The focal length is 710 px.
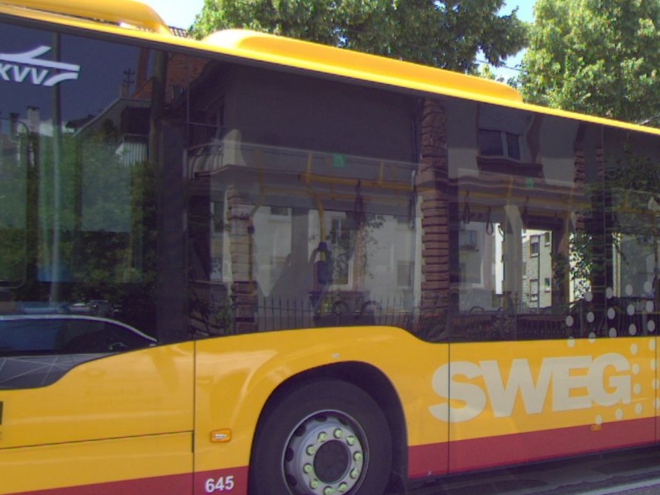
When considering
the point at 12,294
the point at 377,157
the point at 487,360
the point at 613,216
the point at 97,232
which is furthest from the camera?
the point at 613,216

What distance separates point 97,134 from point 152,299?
2.87 ft

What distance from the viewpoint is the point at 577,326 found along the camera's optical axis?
16.8 feet

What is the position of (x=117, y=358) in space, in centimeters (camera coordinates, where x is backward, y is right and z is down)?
(-378, -109, 55)

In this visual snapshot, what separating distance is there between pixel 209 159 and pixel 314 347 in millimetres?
2439

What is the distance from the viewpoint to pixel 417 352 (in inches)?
181

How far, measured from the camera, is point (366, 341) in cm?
443

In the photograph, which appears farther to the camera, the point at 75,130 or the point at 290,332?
the point at 290,332

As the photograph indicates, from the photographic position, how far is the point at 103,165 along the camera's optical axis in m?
3.88

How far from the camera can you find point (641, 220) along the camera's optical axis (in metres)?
9.03

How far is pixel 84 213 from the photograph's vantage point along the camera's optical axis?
3.90 metres

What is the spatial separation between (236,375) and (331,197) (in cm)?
325

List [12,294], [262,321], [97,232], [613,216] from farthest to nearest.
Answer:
[613,216] > [97,232] > [262,321] > [12,294]

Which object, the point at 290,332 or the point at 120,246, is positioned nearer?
the point at 290,332

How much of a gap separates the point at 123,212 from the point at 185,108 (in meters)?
0.64

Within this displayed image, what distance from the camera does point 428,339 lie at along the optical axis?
4.62m

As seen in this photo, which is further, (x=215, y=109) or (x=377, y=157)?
(x=377, y=157)

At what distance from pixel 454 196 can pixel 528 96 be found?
5.28ft

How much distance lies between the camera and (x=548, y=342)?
512 cm

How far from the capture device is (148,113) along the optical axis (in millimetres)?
3901

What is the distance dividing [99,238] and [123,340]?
1.02 m

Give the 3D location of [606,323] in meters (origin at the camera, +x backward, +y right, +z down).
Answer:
(-5.50, 2.22, 0.58)

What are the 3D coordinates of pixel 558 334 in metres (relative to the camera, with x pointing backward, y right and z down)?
(-5.14, 1.70, 0.62)
